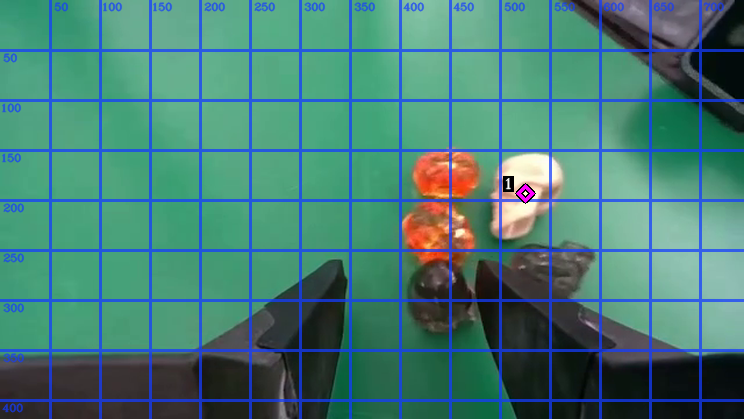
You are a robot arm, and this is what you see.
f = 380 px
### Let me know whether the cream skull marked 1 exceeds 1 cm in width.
yep

